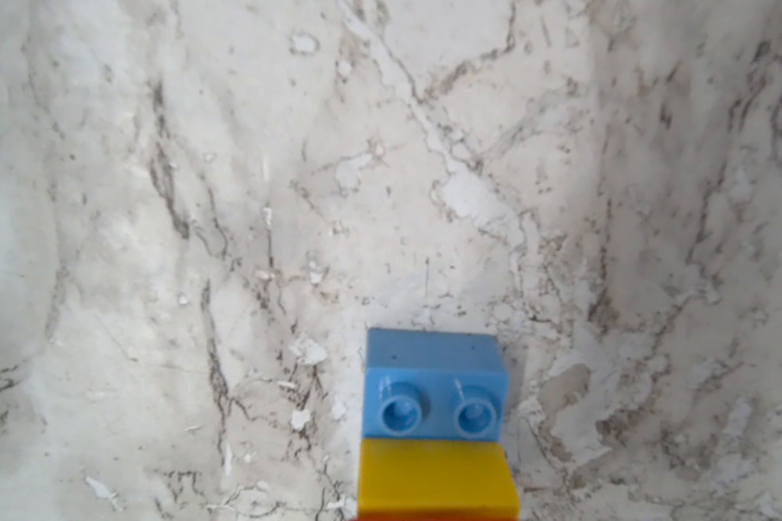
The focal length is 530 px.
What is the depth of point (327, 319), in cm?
12.7
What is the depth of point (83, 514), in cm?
14.2
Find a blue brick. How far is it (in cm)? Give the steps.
Pixel: (433, 375)
Edges: (364, 382), (507, 390)
Size in pixels = √((507 − 364)² + (390 − 382)²) = 143 px
Actual size ≈ 3.1 cm
Depth = focal length × actual size / size in pixels = 530 × 3.1 / 143 = 11.5 cm
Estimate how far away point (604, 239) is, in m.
0.13
